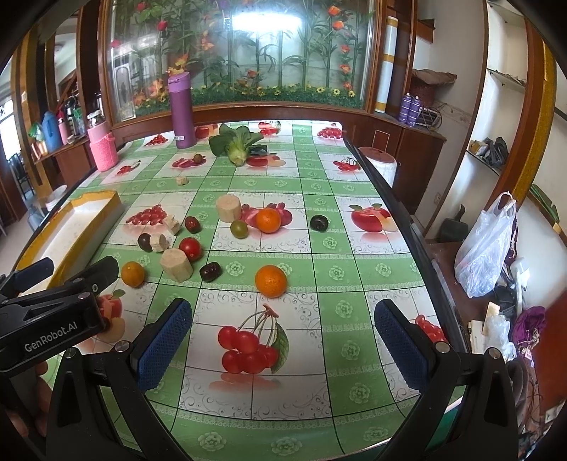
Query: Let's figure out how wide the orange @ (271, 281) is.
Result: 1.3 inches
